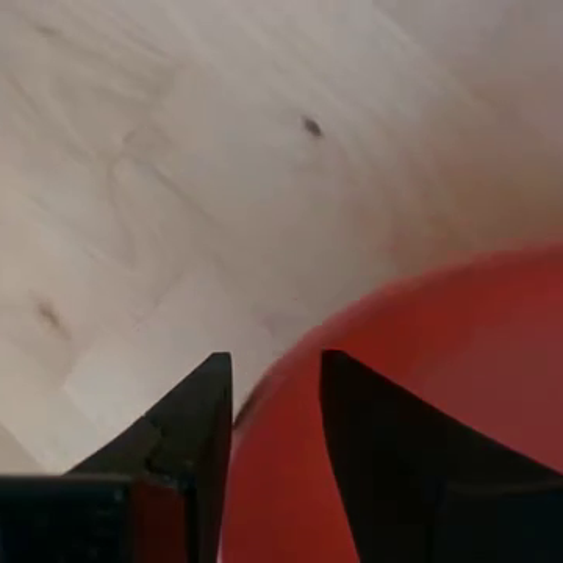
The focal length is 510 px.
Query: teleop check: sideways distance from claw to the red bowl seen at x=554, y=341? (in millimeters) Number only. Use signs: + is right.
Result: +79
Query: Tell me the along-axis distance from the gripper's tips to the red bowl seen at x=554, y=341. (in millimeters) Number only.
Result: 26
